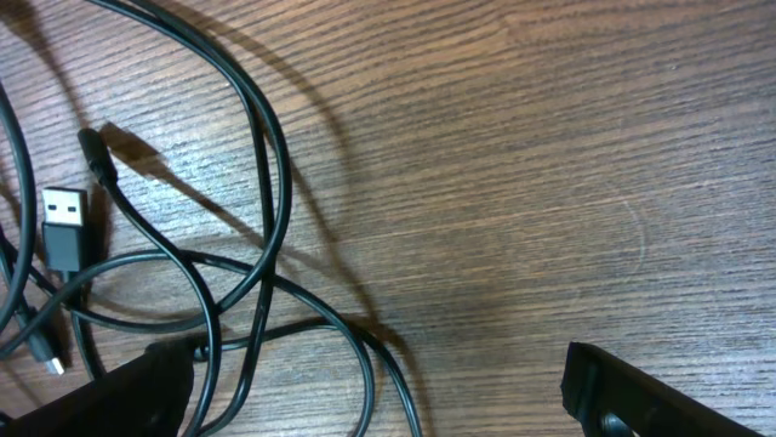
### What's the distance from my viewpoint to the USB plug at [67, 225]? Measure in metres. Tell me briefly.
Maybe 0.136 meters.

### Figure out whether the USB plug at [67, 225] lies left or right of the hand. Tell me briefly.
I'd say left.

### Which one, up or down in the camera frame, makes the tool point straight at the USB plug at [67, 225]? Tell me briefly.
Go up to aim at the USB plug at [67, 225].

